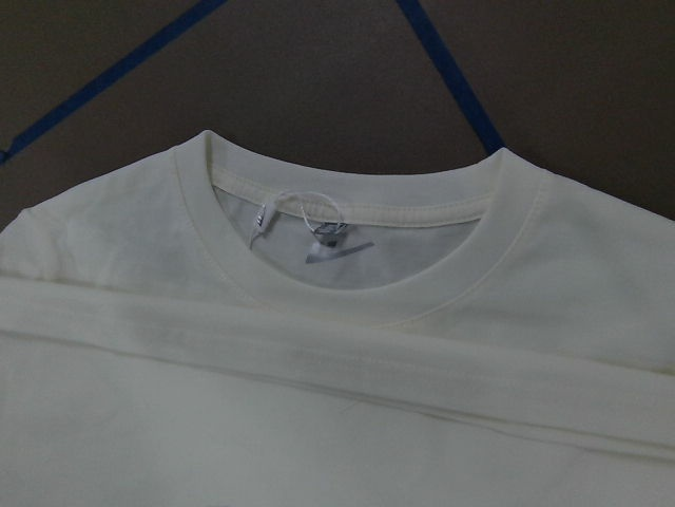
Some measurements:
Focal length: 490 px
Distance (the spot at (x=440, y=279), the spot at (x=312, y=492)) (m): 0.14
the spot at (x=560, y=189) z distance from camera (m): 0.25
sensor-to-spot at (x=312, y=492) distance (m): 0.27
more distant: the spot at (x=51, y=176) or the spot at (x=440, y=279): spot at (x=51, y=176)
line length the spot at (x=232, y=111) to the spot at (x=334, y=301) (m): 0.13
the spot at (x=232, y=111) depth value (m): 0.29
